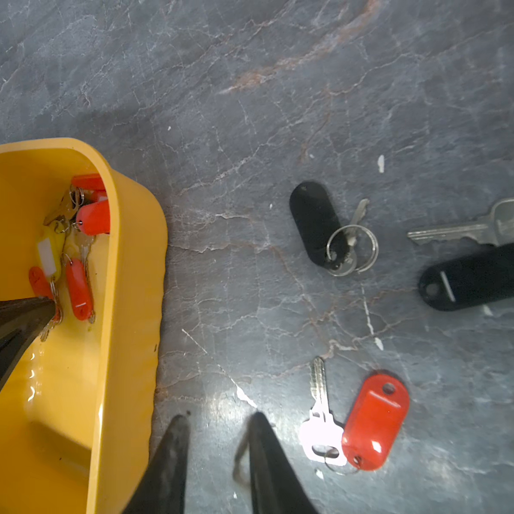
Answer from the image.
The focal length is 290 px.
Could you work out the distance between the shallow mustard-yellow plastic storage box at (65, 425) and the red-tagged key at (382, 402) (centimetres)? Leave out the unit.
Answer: 24.8
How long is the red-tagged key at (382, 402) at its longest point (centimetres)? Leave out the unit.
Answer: 4.9
